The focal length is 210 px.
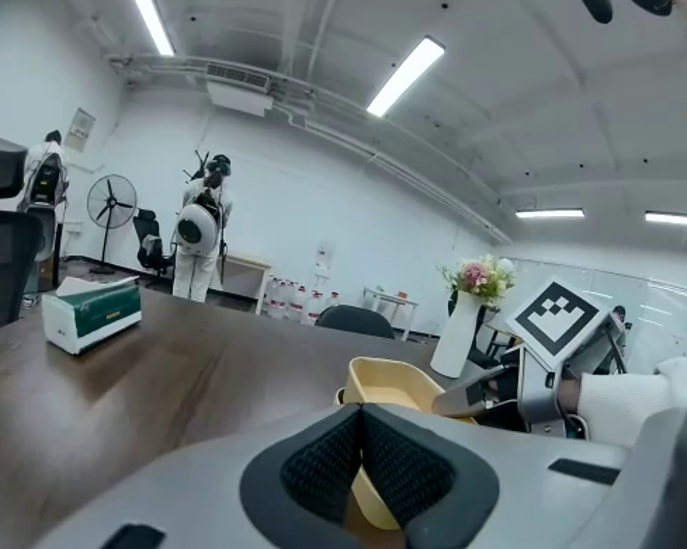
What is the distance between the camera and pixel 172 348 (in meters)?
0.286

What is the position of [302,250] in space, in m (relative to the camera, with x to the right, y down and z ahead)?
(-0.619, -0.368, 3.226)

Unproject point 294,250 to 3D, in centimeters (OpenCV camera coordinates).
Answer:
(-74.0, -36.6, 318.9)

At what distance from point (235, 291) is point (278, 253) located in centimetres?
87.5

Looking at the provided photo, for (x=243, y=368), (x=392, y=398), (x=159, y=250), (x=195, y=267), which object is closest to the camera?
(x=392, y=398)

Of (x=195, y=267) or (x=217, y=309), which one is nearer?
(x=217, y=309)

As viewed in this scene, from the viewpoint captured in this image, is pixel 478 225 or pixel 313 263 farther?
pixel 478 225

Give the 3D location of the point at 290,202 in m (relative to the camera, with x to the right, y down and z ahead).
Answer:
(-0.802, -1.087, 3.137)

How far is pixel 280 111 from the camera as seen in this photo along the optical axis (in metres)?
2.941

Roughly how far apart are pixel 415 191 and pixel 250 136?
2.914 meters

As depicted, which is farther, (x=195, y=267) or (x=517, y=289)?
(x=517, y=289)

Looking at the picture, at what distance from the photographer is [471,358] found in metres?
1.950

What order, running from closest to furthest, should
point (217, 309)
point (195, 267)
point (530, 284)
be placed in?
point (217, 309) < point (195, 267) < point (530, 284)

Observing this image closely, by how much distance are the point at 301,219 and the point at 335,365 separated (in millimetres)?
3037

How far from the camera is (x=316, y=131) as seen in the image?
2791 mm

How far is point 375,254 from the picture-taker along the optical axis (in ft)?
11.809

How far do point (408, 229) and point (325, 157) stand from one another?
1.872 metres

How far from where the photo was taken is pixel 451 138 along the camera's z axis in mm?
3145

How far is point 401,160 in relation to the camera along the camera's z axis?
3.387 metres

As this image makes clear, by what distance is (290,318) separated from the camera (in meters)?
2.938

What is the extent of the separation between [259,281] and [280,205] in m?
1.176

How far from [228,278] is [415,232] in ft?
10.672

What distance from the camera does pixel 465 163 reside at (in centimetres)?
360.2
